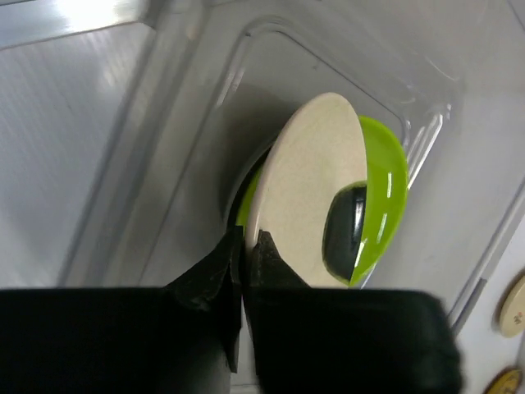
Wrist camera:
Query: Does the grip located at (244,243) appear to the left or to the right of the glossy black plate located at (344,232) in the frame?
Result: left
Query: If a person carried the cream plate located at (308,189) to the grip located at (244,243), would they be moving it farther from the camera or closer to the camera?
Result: closer
